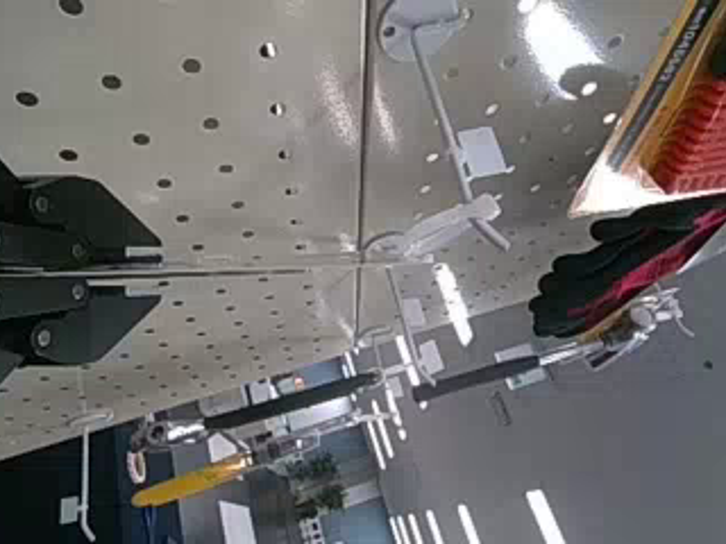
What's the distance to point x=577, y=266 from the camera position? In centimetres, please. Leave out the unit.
31.5

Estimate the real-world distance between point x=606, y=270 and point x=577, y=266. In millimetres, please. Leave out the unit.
22

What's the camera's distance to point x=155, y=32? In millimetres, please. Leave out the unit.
168

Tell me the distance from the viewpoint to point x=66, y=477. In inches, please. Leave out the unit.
54.6

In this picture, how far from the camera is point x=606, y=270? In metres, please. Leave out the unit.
0.319

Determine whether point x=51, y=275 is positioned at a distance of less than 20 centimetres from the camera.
yep

